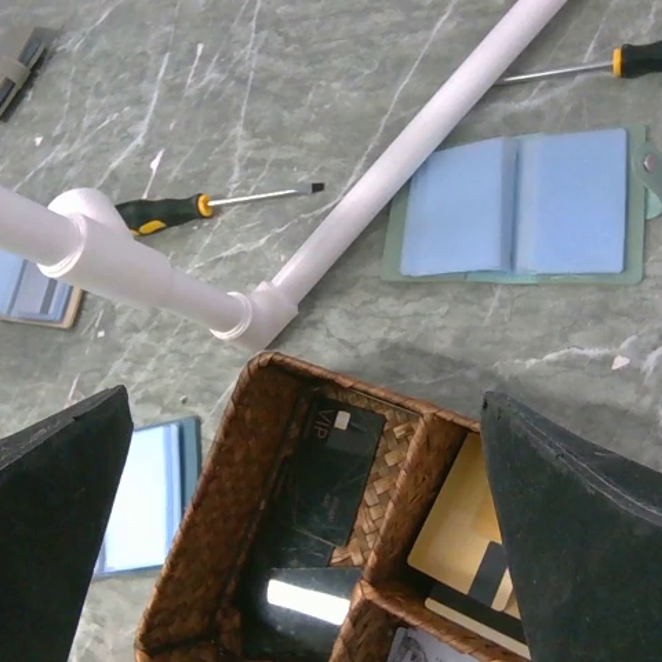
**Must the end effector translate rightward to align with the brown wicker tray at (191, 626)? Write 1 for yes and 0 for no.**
0

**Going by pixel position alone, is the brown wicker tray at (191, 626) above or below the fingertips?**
below

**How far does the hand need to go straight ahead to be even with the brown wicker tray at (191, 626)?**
14 mm

